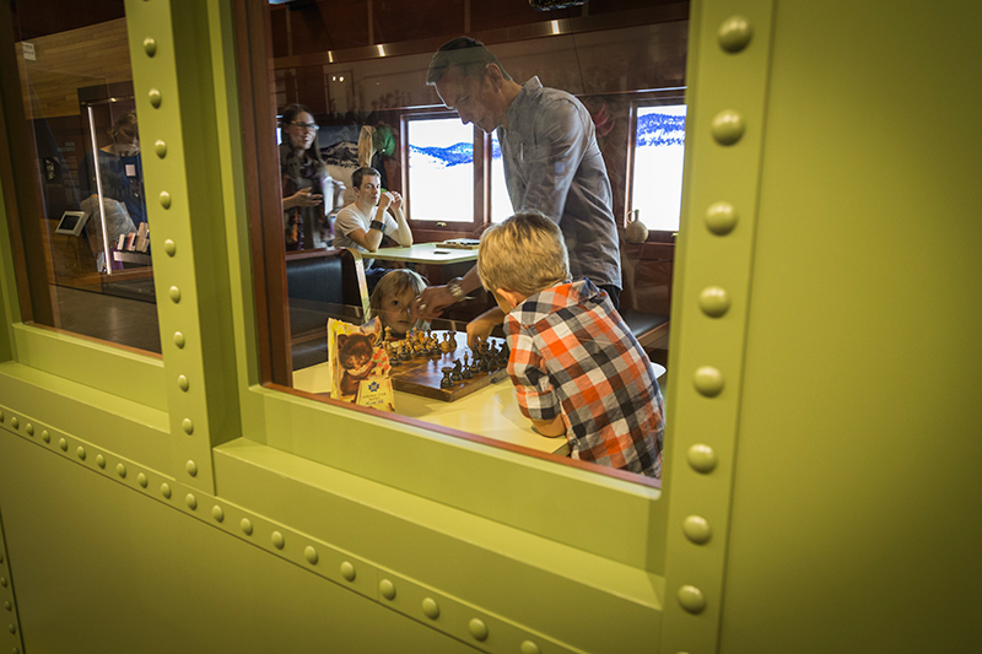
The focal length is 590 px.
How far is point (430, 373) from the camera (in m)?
1.255
